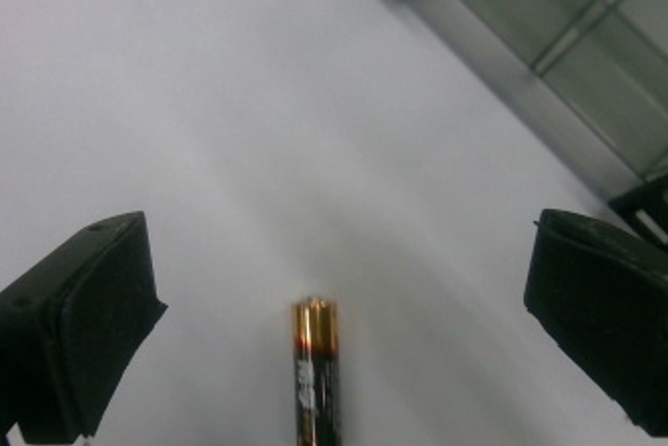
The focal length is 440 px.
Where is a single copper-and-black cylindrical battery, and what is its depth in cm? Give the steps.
Location: (315, 382)
Edge pixels: (296, 383), (338, 381)
Apparent span = √((338 - 296)² + (383 - 381)²) = 42 px
Real span ≈ 1.3 cm
Distance = focal length · real span / apparent span = 440 · 1.3 / 42 = 13.6 cm
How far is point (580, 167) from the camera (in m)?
0.140
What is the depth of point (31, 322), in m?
0.060
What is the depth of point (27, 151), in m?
0.153
